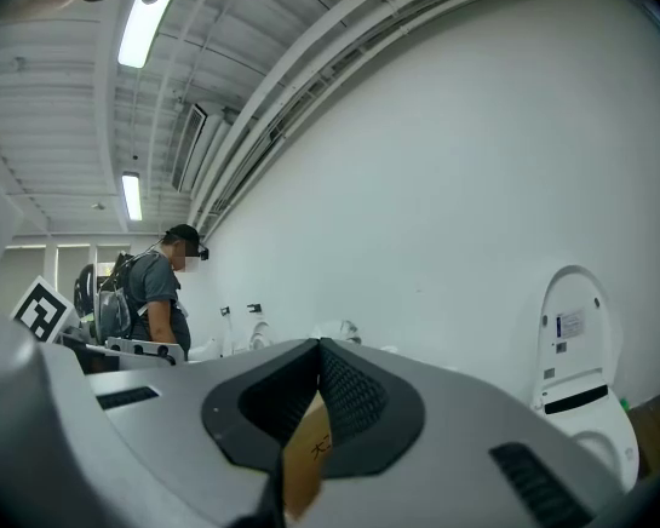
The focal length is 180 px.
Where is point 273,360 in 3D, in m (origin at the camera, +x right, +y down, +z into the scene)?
(-0.025, 0.044, 0.076)

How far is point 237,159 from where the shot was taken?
60.37 inches

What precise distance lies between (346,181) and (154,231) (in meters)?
3.871

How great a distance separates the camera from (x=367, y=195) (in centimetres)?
106.1

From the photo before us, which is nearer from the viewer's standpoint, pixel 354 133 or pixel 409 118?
pixel 409 118

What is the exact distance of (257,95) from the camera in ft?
3.116

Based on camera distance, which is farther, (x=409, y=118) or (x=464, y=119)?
(x=409, y=118)

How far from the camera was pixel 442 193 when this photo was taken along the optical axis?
2.591 ft

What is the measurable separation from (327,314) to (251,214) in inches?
58.96

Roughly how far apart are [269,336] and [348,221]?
1146 millimetres

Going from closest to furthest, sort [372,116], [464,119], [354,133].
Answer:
1. [464,119]
2. [372,116]
3. [354,133]

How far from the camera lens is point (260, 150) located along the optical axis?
1.620 metres

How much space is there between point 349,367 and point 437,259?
92.7 cm

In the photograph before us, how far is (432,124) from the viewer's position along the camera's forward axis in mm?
757

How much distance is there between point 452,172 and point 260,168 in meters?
1.754

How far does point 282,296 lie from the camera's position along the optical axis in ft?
5.495

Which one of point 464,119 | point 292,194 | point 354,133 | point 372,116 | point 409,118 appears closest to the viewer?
point 464,119

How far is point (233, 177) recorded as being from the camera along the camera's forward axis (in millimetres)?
1902

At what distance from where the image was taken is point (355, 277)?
1157 mm

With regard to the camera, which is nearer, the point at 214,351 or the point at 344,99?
the point at 344,99

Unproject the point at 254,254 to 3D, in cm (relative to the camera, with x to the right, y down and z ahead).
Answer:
(-85.6, -9.7, 198.7)

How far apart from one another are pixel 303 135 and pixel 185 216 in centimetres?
280.7

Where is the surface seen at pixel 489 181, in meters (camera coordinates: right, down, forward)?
(0.739, -0.366, 0.636)
